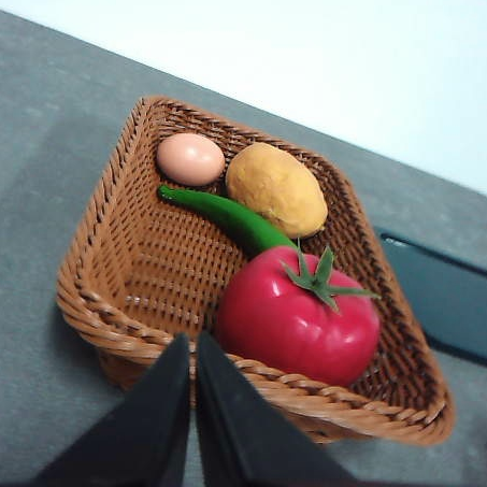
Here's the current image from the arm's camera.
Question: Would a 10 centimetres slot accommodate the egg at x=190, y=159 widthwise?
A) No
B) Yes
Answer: B

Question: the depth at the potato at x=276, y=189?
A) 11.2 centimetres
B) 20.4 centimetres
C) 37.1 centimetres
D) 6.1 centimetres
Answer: C

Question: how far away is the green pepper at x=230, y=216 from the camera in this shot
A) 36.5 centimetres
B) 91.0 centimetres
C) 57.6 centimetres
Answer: A

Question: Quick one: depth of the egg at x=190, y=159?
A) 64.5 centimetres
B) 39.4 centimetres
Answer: B

